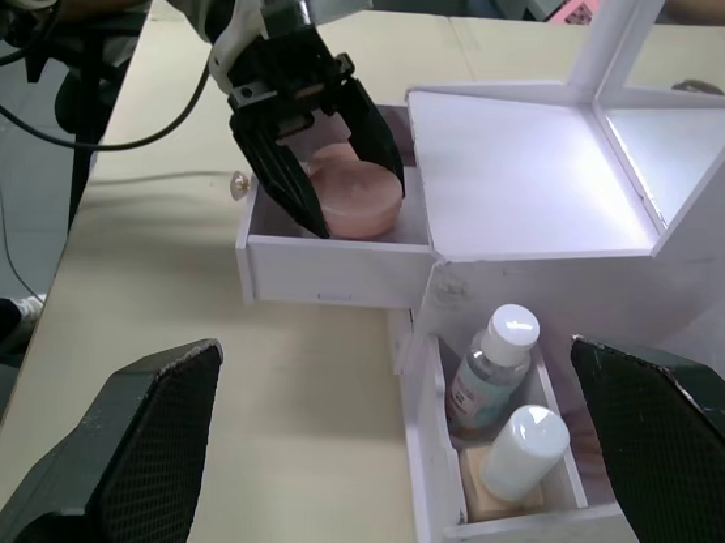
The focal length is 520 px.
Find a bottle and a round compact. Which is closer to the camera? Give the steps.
Bottle: pixel (491, 371), depth ≈ 23.7 cm
Round compact: pixel (358, 193), depth ≈ 29.1 cm
Comparison: 23.7 < 29.1
Closer: bottle
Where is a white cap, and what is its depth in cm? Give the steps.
Pixel: (512, 334)
Opposite edges: (495, 361), (525, 308)
Size in pixels = sqrt((525 - 495)^2 + (361 - 308)^2) = 61 px
Physical size ≈ 2.7 cm
Depth = focal length * physical size / size in pixels = 520 * 2.7 / 61 = 23.0 cm
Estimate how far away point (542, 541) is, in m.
0.220
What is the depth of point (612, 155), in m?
0.292
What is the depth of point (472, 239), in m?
0.246
